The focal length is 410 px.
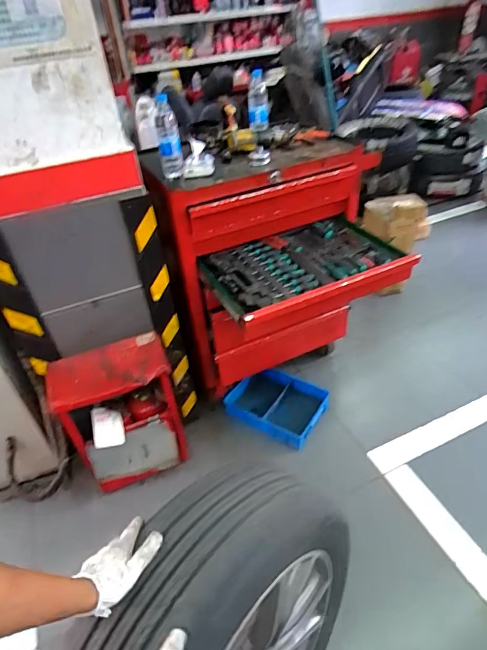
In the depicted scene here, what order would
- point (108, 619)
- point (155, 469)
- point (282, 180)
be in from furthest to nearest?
point (155, 469) > point (282, 180) > point (108, 619)

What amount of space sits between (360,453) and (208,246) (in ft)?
3.11

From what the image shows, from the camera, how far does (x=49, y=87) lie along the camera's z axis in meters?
1.02

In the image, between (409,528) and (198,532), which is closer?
(198,532)

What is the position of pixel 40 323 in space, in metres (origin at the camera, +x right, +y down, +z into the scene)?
(-0.608, -0.003, 1.221)

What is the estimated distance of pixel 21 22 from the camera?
0.97m

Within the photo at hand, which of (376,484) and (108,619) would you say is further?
(376,484)

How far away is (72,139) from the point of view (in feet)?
3.58

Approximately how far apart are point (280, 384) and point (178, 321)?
61.1 centimetres

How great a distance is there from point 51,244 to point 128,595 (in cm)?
87.3

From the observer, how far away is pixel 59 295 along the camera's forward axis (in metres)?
1.19

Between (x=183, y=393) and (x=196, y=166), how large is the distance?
84.8 cm

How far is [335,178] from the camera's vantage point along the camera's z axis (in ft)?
4.40

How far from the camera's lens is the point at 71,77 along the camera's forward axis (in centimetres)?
103.8

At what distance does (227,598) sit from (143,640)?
0.13 metres

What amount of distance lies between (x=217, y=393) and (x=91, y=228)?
894 millimetres

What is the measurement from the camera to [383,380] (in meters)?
1.82

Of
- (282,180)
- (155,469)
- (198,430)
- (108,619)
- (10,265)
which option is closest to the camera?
(108,619)

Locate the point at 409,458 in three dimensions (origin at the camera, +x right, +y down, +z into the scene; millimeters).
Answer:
(618, 494, 1516)

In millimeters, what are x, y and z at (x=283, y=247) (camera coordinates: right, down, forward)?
(132, -253, 1340)

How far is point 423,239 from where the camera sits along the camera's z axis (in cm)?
269.1

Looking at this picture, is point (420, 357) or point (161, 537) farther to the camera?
point (420, 357)

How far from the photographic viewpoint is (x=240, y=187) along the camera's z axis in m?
1.23
